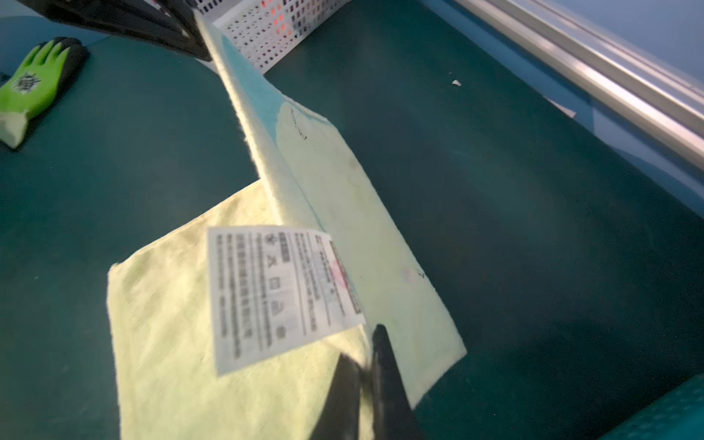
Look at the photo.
Q1. I'd like to know which is nearer the camera: pixel x=80, y=348 or pixel x=480, y=348.
A1. pixel x=480, y=348

Q2. What's the camera's distance to pixel x=131, y=199? (Unit: inches) Number only.
A2. 12.3

Q3. Depth of pixel x=436, y=322 from the viewer? (Unit: inches) Number only.
A3. 7.9

Q4. What depth would a depth sensor at the camera report for pixel x=380, y=184? (Unit: inches) Number only.
A4. 11.1

